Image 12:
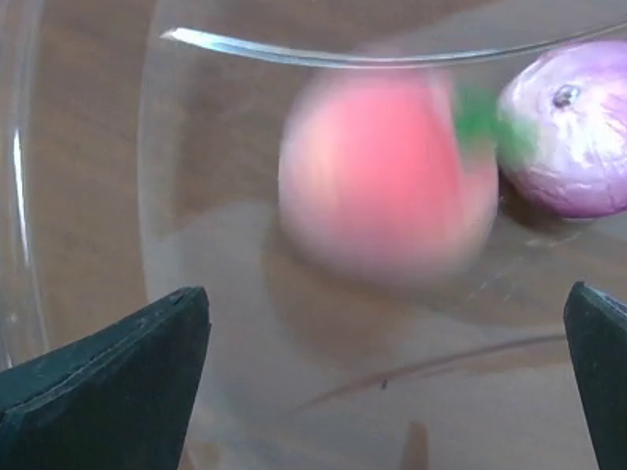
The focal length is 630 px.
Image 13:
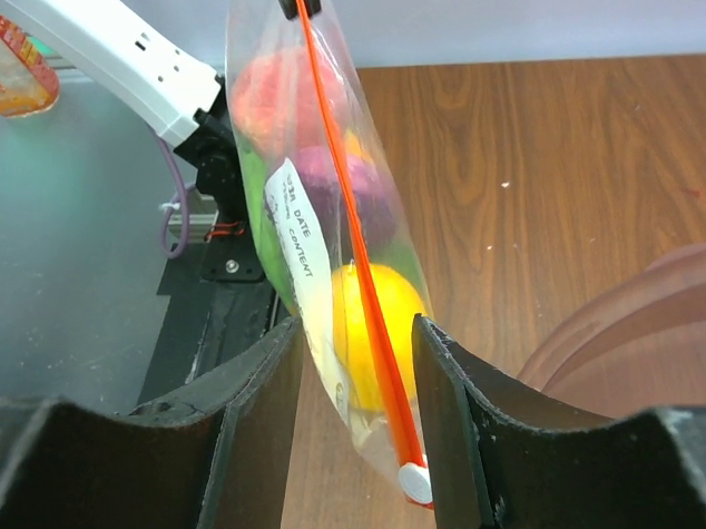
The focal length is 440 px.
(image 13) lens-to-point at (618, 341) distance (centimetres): 38.3
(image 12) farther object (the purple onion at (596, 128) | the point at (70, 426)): purple onion at (596, 128)
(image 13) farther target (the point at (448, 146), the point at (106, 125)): point at (106, 125)
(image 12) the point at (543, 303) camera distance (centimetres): 27.6
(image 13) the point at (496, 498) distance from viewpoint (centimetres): 6.3
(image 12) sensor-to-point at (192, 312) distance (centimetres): 14.0
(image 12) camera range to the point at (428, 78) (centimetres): 29.8
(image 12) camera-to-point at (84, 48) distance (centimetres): 32.0
